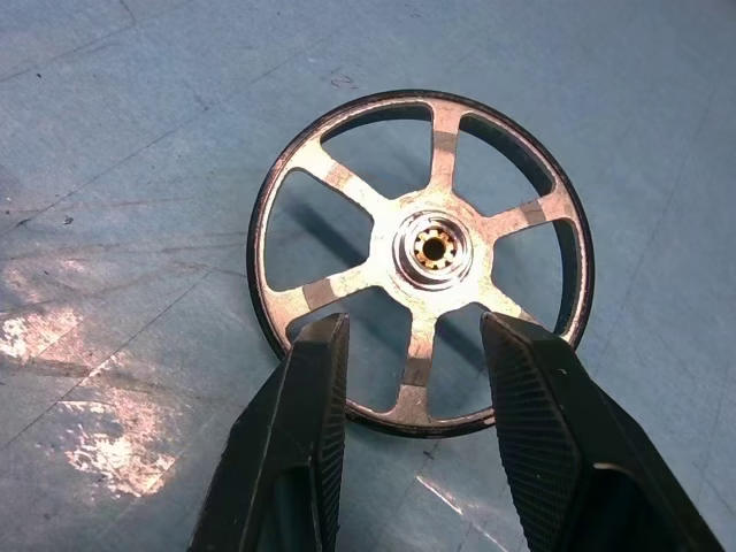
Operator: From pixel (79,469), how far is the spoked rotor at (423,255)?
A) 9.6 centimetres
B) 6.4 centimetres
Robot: A)
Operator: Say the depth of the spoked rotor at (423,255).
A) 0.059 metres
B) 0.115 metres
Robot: B)
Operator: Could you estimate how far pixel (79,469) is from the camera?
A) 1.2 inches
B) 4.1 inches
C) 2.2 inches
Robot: B)
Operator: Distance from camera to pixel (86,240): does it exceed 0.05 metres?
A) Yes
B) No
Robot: A)
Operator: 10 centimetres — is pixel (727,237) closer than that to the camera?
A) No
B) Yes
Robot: A)
